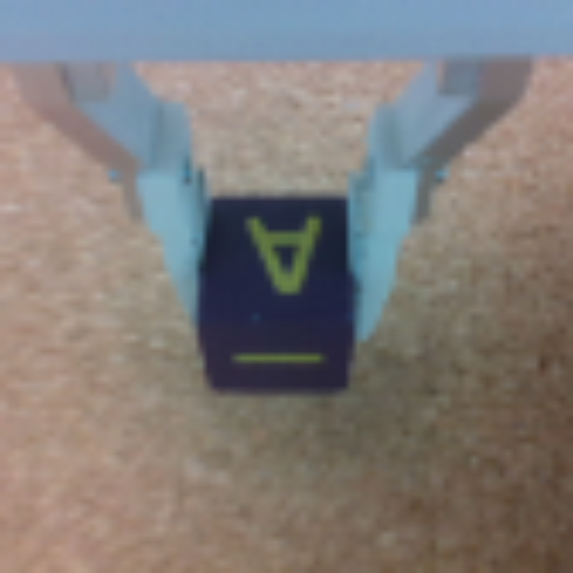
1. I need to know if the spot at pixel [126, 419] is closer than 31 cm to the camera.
Yes
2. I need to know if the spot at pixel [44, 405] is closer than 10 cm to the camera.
No
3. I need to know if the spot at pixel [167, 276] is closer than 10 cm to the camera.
No
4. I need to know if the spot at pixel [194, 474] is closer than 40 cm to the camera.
Yes
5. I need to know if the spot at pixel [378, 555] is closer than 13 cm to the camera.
No
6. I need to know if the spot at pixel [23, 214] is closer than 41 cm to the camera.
Yes
